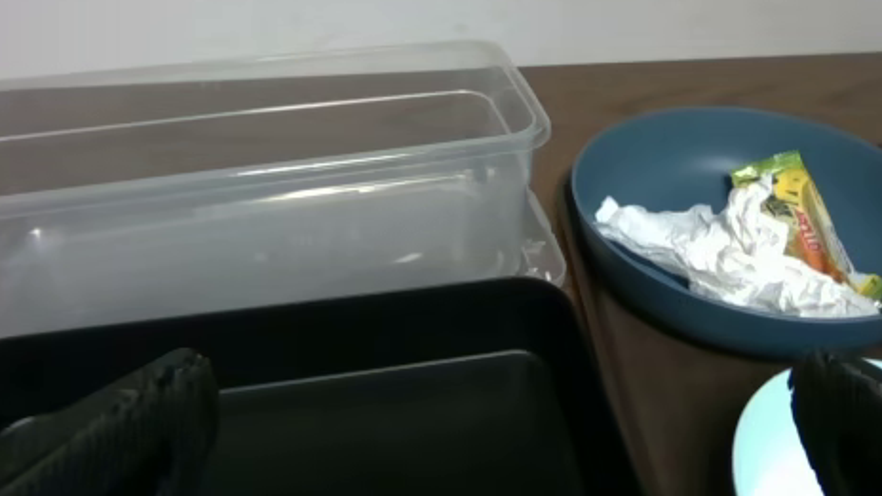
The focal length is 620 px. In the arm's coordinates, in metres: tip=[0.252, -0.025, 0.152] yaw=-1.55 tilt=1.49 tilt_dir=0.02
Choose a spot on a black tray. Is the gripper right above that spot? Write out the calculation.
Black tray: at (417, 396)
Where the gripper would land: below the picture
Error right in the picture ≈ -0.035 m
Error up in the picture ≈ 0.122 m
Picture right, in the arm's axes = (cos(yaw), sin(yaw)) = (cos(-1.55), sin(-1.55)) = (0.021, -1.000)
Picture up, in the arm's axes = (-sin(yaw), cos(yaw)) = (1.000, 0.021)
Move = error right × picture right + error up × picture up = -0.035 × (0.021, -1.000) + 0.122 × (1.000, 0.021) = (0.121, 0.038) m
New position = tip + move = (0.252, -0.025) + (0.121, 0.038) = (0.373, 0.013) m
Length of the move = √(0.121² + 0.038²) = 0.127 m
Lined up (within 0.02 m)? 0.127 ≥ 0.02, so no
